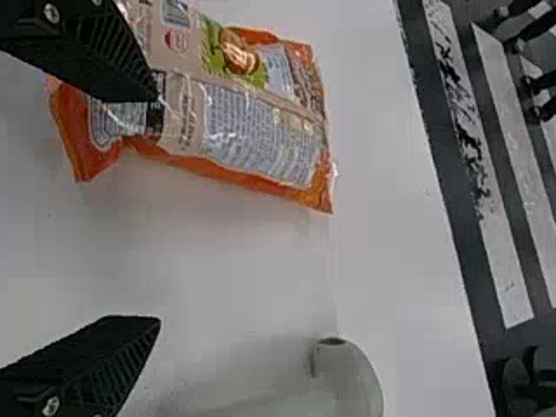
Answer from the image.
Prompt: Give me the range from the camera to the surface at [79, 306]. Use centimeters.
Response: 23.5 centimeters

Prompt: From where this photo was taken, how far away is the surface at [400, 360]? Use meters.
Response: 0.385 meters

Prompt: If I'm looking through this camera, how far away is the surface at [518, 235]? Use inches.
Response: 94.3 inches

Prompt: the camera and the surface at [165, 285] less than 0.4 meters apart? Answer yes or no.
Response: yes

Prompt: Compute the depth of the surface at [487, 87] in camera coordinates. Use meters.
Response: 2.748 meters

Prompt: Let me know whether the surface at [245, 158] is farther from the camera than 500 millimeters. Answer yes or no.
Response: no

